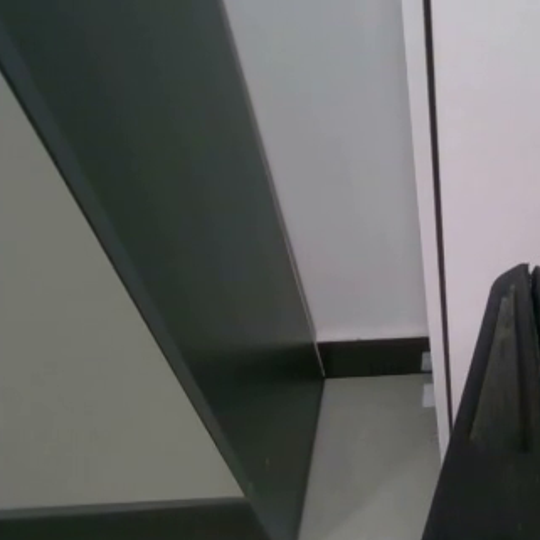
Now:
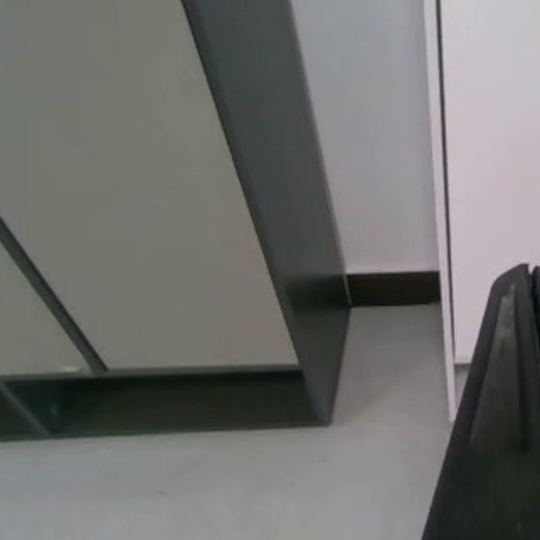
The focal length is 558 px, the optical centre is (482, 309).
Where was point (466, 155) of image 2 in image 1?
[472, 246]
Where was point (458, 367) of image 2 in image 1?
hidden
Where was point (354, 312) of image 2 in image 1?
[329, 384]
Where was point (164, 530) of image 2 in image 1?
out of view
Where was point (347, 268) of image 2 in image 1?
[318, 335]
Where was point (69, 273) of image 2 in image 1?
out of view
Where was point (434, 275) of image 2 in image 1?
[428, 340]
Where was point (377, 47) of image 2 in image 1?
[347, 66]
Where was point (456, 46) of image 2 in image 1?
[456, 84]
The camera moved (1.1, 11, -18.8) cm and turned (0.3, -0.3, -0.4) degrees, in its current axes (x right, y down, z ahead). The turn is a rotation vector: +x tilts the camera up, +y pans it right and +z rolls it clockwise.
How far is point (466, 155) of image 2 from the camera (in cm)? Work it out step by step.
Same point in image 1: (472, 246)
Lens distortion: small
Corrected for the turn = (472, 246) rotated by (-0.3, 0.3, 0.4) degrees = (475, 249)
Shift in y = 249 − 155 = 94 px
Pixels from centre = 249 − 309 = -60 px
Depth = (focal length × move down − pixels from centre × move ahead) / shift = (558 × 11 − (-60) × (-18.8)) / 94 = (6138 − 1128) / 94 = 5010 / 94 = 53.3 cm
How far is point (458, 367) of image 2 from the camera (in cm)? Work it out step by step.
Same point in image 1: hidden, so can't triangulate
Depth ≈ 78.1 cm
